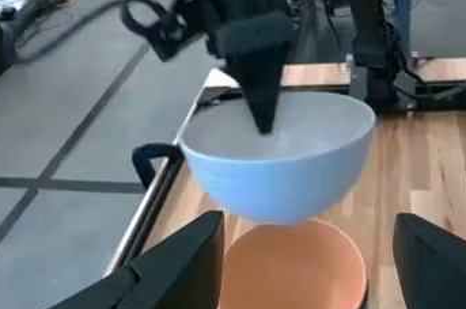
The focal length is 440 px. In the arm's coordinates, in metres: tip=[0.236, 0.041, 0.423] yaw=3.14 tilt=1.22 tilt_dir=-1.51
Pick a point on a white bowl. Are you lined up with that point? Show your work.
White bowl: pixel (276, 175)
Going straight down, the gripper lands: below the picture
Offset right in the picture ~ -0.027 m
Offset up in the picture ~ 0.128 m
Picture right, in the arm's axes = (cos(yaw), sin(yaw)) = (cos(3.14), sin(3.14)) = (-1.000, 0.002)
Picture up, in the arm's axes = (-sin(yaw), cos(yaw)) = (-0.002, -1.000)
Move = offset right * picture right + offset up * picture up = -0.027 * (-1.000, 0.002) + 0.128 * (-0.002, -1.000) = (0.027, -0.128) m
Target = tip + move = (0.236, 0.041) + (0.027, -0.128) = (0.263, -0.087) m
Length of the move = sqrt(0.027**2 + (-0.128)**2) = 0.131 m
Lined up (within 0.02 m)? 0.131 >= 0.02, so no
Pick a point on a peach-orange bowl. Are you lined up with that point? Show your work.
Peach-orange bowl: pixel (294, 287)
Going straight down, the gripper lands: below the picture
Offset right in the picture ~ -0.045 m
Offset up in the picture ~ 0.180 m
Picture right, in the arm's axes = (cos(yaw), sin(yaw)) = (cos(3.14), sin(3.14)) = (-1.000, 0.002)
Picture up, in the arm's axes = (-sin(yaw), cos(yaw)) = (-0.002, -1.000)
Move = offset right * picture right + offset up * picture up = -0.045 * (-1.000, 0.002) + 0.180 * (-0.002, -1.000) = (0.045, -0.180) m
Target = tip + move = (0.236, 0.041) + (0.045, -0.180) = (0.281, -0.139) m
Length of the move = sqrt(0.045**2 + (-0.180)**2) = 0.186 m
Lined up (within 0.02 m)? 0.186 >= 0.02, so no
